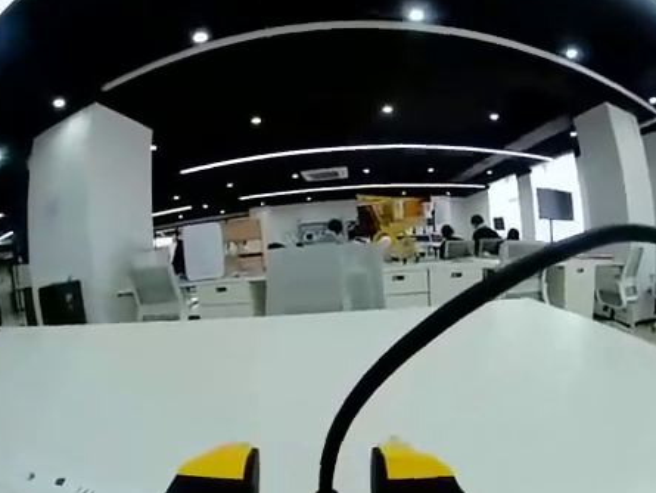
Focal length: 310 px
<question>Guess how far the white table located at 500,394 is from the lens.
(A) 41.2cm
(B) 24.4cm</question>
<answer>B</answer>
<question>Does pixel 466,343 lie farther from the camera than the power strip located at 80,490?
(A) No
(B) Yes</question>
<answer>B</answer>
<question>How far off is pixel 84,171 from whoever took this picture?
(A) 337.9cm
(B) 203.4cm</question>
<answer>B</answer>
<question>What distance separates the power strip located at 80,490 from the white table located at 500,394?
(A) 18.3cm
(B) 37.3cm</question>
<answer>B</answer>
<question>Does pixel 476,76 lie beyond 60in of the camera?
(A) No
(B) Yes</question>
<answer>B</answer>
